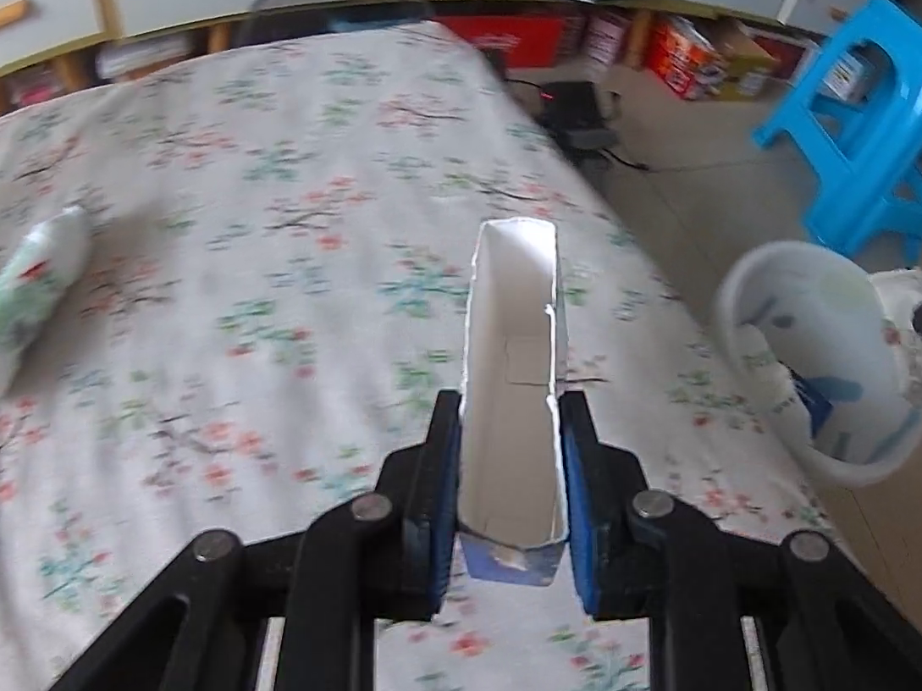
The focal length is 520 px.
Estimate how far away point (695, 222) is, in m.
0.82
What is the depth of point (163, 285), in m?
0.22
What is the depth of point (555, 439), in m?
0.10
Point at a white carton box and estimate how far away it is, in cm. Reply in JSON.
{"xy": [511, 488], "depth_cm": 9.8}
